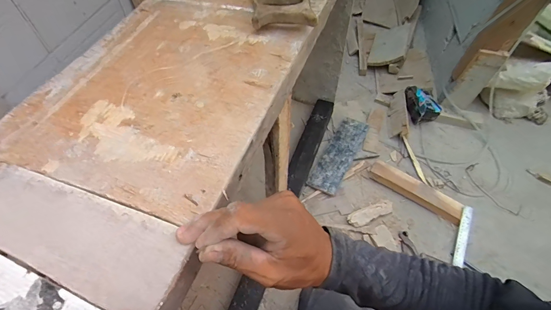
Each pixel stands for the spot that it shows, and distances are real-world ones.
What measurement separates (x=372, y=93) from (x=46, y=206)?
3.996 feet

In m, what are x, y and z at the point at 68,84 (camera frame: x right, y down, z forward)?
(-0.290, -0.099, 0.422)

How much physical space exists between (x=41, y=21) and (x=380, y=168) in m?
1.151

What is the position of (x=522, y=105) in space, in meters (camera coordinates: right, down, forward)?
(0.888, -0.178, 1.081)

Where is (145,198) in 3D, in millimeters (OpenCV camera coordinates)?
(-130, 44, 302)

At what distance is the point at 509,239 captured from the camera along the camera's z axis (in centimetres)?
92.9

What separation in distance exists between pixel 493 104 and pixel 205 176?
125.9 cm

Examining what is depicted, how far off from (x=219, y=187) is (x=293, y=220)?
91mm

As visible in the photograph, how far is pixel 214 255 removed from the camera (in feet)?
0.829

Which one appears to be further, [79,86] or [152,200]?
[79,86]

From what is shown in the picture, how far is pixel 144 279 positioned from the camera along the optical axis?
0.255 m

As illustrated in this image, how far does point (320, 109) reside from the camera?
112.3 centimetres

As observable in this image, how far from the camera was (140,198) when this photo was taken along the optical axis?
11.89 inches

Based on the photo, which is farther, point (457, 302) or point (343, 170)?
point (343, 170)

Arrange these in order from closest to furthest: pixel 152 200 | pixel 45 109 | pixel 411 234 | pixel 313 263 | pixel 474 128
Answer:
pixel 313 263
pixel 152 200
pixel 45 109
pixel 411 234
pixel 474 128

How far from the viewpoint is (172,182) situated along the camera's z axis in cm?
31.1

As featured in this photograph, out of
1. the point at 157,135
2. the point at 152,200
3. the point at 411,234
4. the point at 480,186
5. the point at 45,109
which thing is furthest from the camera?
the point at 480,186

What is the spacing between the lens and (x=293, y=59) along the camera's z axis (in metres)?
0.420

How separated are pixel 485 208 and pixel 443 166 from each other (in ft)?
0.580

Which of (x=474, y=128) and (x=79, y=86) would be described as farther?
(x=474, y=128)

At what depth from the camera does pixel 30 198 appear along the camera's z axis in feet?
1.013

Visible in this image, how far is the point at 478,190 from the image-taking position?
994mm

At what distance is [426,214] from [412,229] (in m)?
0.074
